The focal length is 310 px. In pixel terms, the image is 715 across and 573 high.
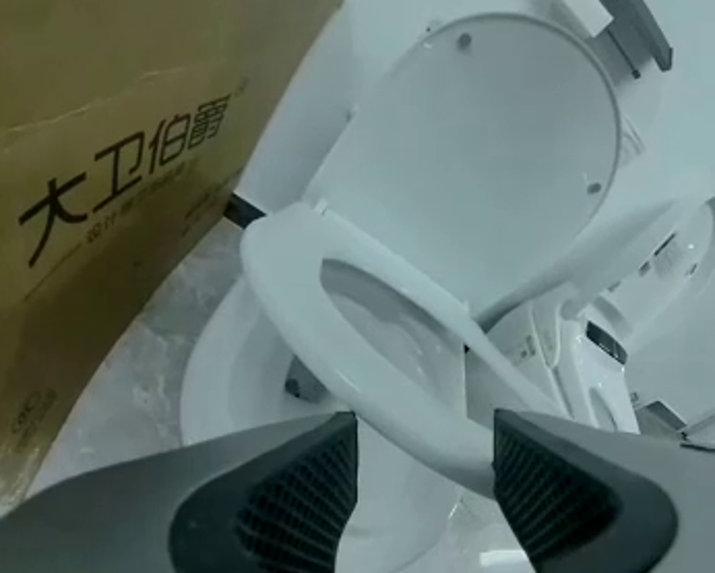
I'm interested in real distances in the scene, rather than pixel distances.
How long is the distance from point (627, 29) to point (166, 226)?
0.94 m

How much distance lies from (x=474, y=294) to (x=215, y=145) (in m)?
0.50

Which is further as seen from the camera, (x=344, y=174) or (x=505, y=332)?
(x=505, y=332)

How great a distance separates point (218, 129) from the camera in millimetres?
454

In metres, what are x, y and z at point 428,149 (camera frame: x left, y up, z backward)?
(-0.086, 0.173, -0.363)

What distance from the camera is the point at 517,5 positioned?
0.40 m

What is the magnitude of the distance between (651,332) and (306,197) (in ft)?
3.42

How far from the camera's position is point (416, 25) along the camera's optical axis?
47.6cm

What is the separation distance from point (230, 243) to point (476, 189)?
0.68 metres

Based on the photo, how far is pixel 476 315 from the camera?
51.5cm

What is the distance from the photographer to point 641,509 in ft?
0.13

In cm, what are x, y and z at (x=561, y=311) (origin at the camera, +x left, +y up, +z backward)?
(-50.5, -7.2, -67.7)

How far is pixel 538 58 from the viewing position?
0.881 ft

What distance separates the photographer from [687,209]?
45.3cm

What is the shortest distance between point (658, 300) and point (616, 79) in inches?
25.99

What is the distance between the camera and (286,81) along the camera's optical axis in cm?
57.2

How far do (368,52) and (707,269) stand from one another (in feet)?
3.62

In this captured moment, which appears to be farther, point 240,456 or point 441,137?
point 441,137

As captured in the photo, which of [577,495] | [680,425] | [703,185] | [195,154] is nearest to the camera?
[577,495]

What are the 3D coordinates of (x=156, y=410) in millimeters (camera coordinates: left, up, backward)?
(374, -228, -534)

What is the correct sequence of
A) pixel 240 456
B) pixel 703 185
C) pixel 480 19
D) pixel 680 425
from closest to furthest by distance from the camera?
pixel 240 456 < pixel 480 19 < pixel 703 185 < pixel 680 425

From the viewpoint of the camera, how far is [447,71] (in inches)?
11.86

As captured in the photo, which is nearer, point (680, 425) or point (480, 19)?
point (480, 19)
